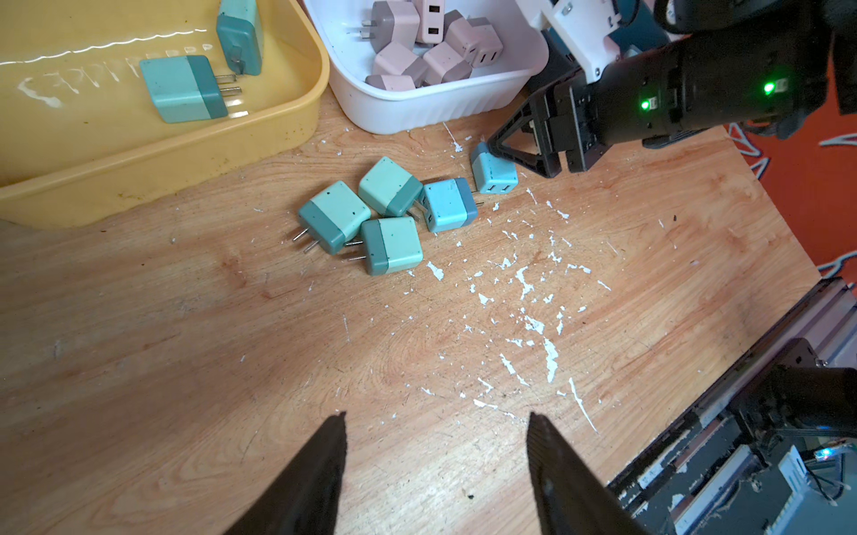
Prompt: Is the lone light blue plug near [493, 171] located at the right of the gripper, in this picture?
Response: yes

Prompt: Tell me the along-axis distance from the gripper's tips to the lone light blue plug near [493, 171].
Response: 25.2 centimetres

